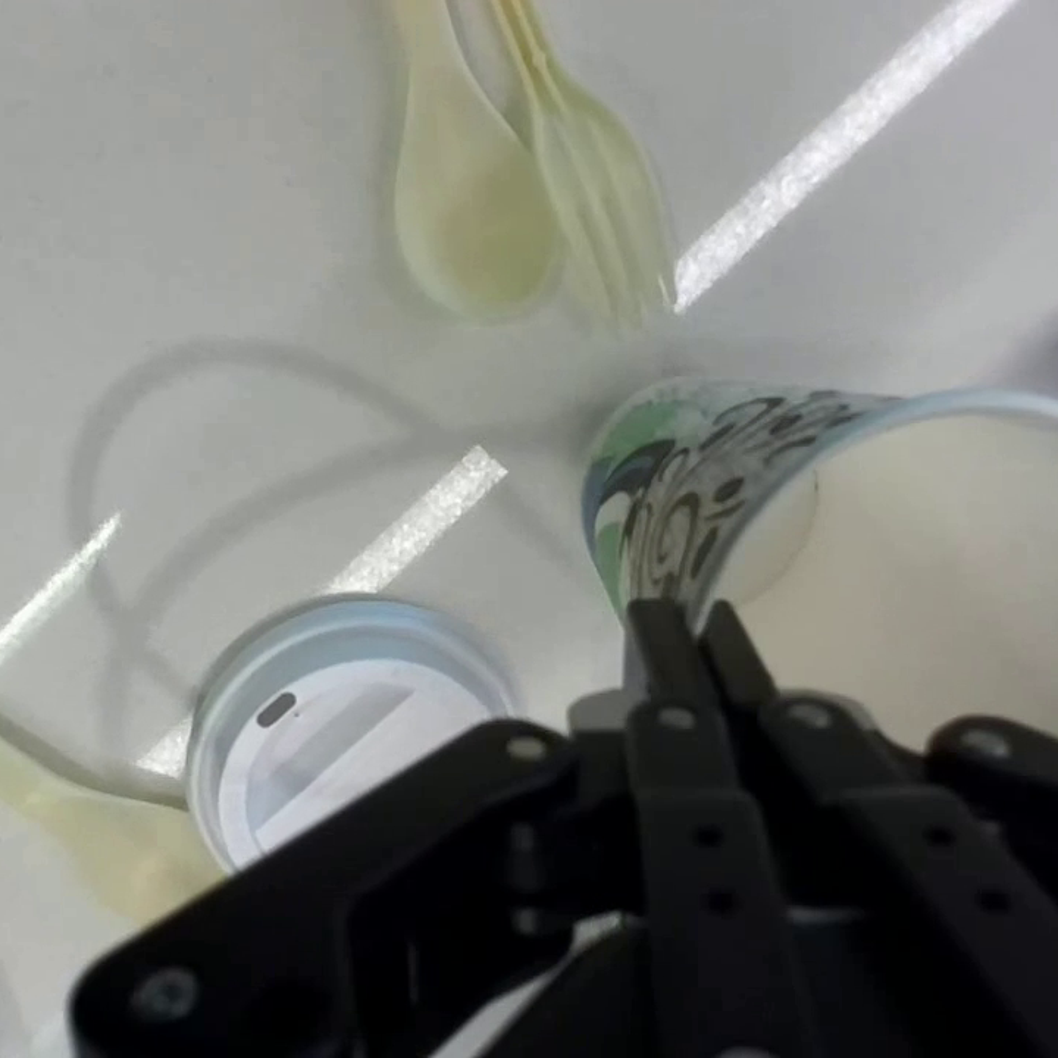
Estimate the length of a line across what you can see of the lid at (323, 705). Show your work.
Actual size ≈ 8.1 cm
Edge pixels: (190, 782), (463, 626)
Size in pixels = sqrt((463 - 190)^2 + (782 - 626)^2) = 314 px
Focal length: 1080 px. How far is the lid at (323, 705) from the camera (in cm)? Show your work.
Depth = focal length * actual size / size in pixels = 1080 * 8.1 / 314 = 27.9 cm
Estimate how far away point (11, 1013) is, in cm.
31.1
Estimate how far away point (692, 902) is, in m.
0.088
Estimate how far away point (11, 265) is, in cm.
24.6
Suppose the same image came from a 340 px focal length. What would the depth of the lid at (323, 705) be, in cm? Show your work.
Depth = focal length * actual size / size in pixels = 340 * 8.1 / 314 = 8.8 cm
